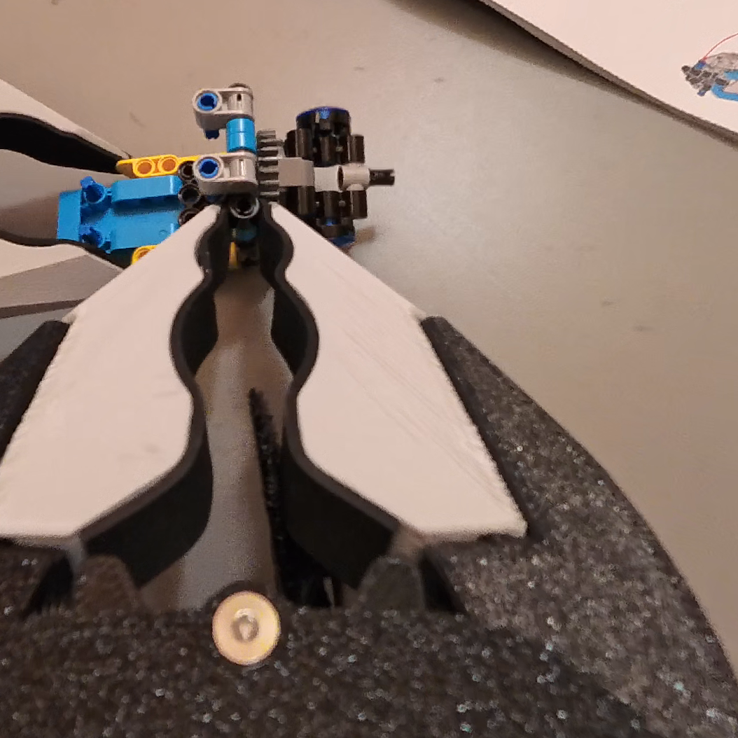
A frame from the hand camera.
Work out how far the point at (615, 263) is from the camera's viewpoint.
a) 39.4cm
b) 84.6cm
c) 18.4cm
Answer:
c)
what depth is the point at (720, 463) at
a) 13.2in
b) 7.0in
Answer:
b)
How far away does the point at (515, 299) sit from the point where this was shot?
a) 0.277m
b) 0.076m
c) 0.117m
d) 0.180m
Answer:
d)
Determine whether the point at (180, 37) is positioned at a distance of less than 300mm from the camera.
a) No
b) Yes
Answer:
b)
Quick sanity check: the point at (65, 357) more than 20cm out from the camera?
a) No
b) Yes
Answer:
a)
